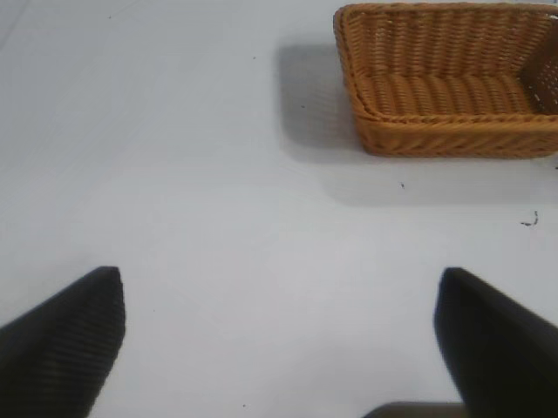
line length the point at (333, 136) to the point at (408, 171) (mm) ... 81
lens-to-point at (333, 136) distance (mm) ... 451
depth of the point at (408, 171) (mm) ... 430
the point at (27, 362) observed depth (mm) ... 80
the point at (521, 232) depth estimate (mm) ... 399
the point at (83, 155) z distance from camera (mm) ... 414
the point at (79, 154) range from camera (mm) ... 414
